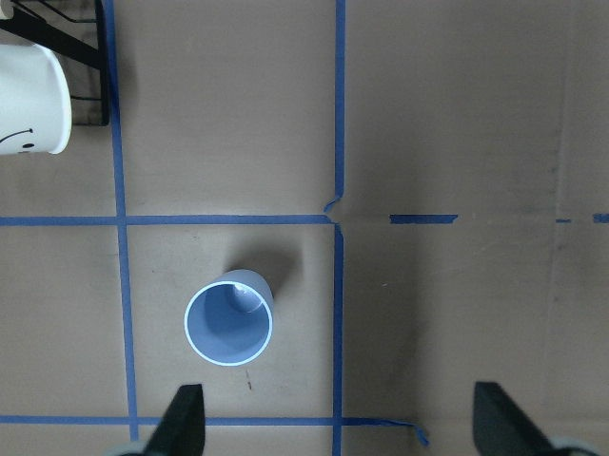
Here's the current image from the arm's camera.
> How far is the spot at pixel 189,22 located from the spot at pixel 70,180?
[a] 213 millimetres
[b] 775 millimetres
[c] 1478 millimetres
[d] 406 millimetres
a
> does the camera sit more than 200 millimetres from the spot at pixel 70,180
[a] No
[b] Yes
b
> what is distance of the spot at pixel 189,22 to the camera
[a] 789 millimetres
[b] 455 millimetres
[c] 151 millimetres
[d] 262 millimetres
b
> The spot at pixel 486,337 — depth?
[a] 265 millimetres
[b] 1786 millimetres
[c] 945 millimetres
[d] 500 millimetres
d
